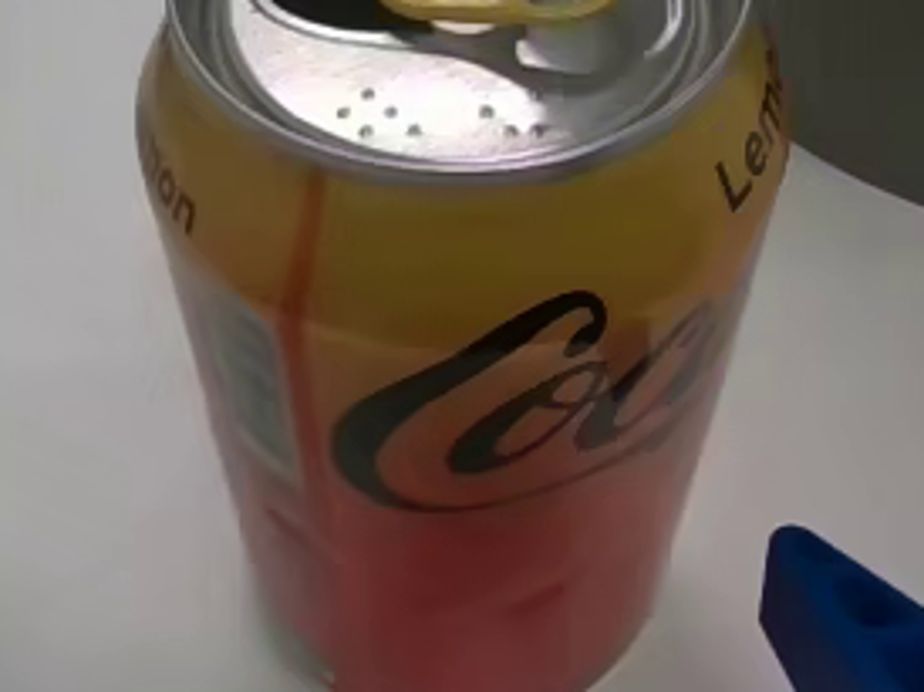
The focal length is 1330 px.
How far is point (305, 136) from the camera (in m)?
0.11
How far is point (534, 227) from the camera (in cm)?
11.0
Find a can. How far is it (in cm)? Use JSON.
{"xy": [460, 288], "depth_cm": 11.3}
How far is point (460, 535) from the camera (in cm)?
14.2
